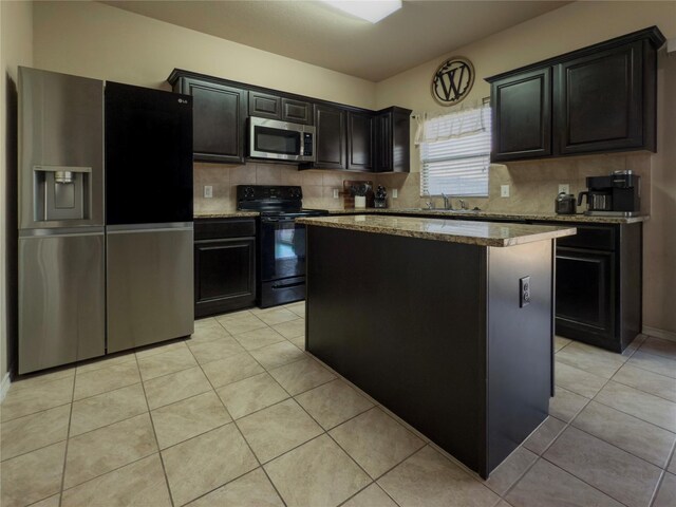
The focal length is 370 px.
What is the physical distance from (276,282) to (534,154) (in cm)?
259

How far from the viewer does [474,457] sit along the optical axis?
1389 mm

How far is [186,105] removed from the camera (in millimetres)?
2605

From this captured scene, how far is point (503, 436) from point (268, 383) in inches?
48.4

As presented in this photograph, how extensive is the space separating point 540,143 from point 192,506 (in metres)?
3.29

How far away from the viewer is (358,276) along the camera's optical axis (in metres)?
1.98

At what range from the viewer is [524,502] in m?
1.25

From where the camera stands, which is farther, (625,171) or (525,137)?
(525,137)

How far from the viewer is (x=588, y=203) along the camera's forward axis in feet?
9.12

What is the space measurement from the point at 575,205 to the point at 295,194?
278 cm

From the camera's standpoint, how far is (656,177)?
268cm

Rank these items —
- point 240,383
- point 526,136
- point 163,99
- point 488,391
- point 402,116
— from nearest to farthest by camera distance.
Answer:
point 488,391, point 240,383, point 163,99, point 526,136, point 402,116

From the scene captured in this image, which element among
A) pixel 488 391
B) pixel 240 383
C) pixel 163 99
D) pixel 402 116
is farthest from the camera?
pixel 402 116

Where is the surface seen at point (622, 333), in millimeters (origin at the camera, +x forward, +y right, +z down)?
(2480, 1933, 542)

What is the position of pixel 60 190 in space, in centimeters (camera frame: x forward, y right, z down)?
(224, -170, -39)

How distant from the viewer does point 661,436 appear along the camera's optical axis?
1590mm

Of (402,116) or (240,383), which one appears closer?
(240,383)

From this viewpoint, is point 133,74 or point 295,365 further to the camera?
point 133,74

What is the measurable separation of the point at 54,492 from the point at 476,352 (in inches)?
63.0

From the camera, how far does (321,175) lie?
4613 millimetres

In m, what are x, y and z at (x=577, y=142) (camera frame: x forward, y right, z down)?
(2.78, 1.82, -0.85)

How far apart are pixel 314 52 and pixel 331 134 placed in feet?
2.91

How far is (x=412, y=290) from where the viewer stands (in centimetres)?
163
